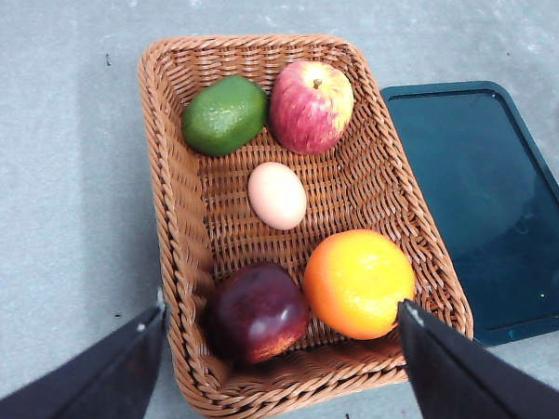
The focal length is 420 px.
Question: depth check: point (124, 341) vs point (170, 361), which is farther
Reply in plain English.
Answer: In this photo, of point (124, 341) and point (170, 361), the more distant one is point (170, 361).

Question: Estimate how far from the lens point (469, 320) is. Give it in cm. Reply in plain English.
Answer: The depth of point (469, 320) is 29 cm.

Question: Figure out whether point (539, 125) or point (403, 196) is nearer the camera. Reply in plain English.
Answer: Depth-wise, of point (403, 196) and point (539, 125), the nearer is point (403, 196).

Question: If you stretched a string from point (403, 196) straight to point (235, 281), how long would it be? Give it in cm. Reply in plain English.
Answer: The estimated distance from point (235, 281) to point (403, 196) is 15 cm.

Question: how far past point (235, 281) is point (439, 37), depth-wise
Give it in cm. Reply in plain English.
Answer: The difference in camera distance, point (439, 37) minus point (235, 281), is 24 cm.

